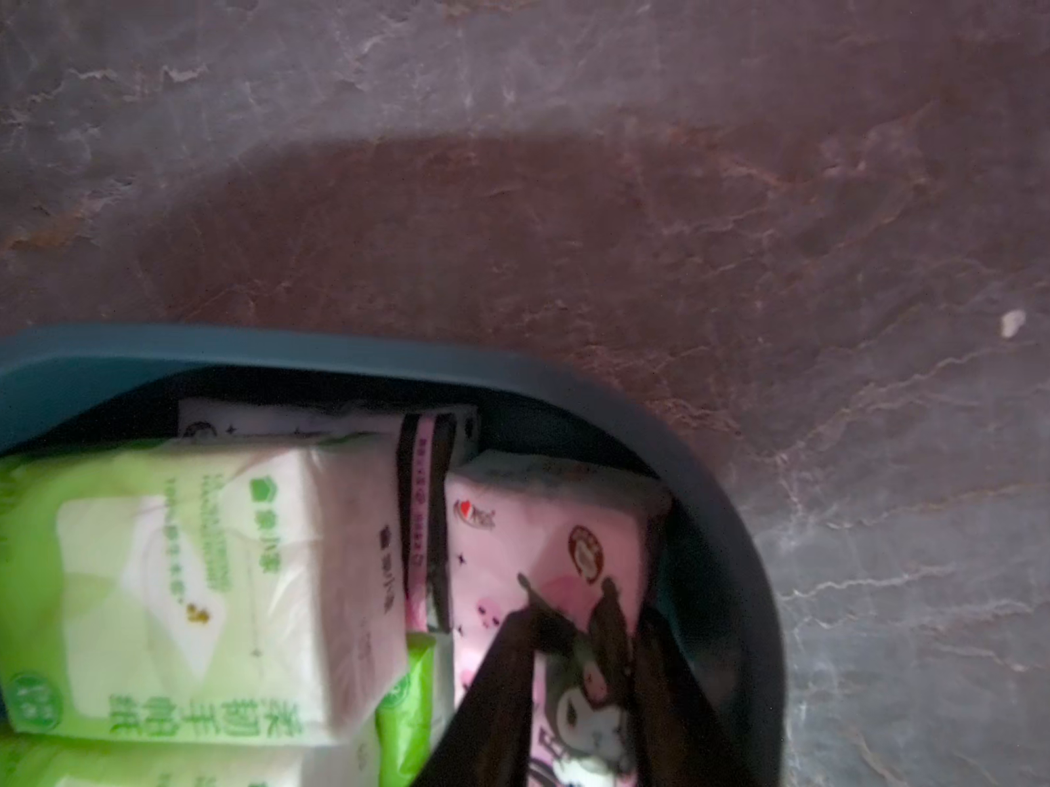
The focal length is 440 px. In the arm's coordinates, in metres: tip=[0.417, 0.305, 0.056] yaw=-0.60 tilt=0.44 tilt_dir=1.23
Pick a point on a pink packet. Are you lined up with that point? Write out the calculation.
Pink packet: at (552, 532)
Going straight down, the gripper lands at: (577, 636)
Gap right in the picture ≈ -0.005 m
Gap up in the picture ≈ 0.025 m
Picture right, in the arm's axes = (cos(yaw), sin(yaw)) = (cos(-0.60), sin(-0.60)) = (0.825, -0.565)
Picture up, in the arm's axes = (-sin(yaw), cos(yaw)) = (0.565, 0.825)
Move = gap right × picture right + gap up × picture up = -0.005 × (0.825, -0.565) + 0.025 × (0.565, 0.825) = (0.010, 0.023) m
Goal = tip + move = (0.417, 0.305) + (0.010, 0.023) = (0.427, 0.328) m
Distance to move = √(0.010² + 0.023²) = 0.025 m
Lined up (within 0.02 m)? 0.025 ≥ 0.02, so no
